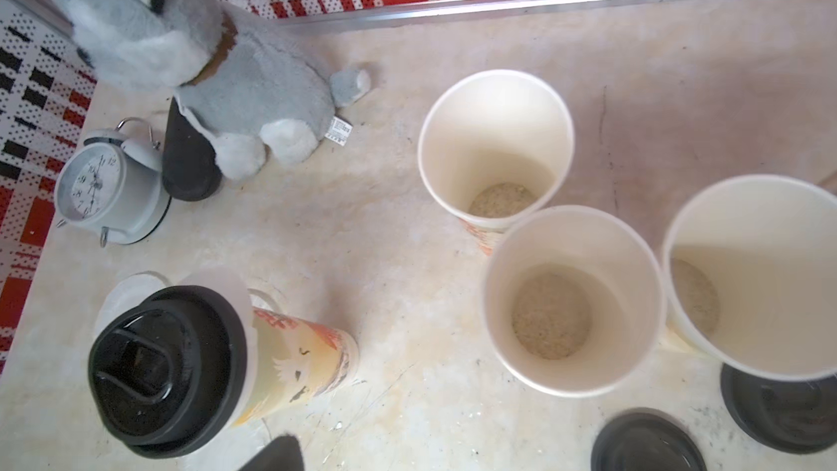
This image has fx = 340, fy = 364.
Input: Which direction, left or right in the image, do you nudge the black round plastic lid at (795,416) to move it farther from the grey plush dog at (157,34)?
Output: right
Input: Which way would a fan aimed from the grey plush dog at (157,34) at the cup at (499,127) push the air, left or right as seen by the camera?
Output: right
Input: Dragging the mouse pointer from the cup at (499,127) to the black round plastic lid at (795,416) in this image, which way would it move, left or right?
Output: right
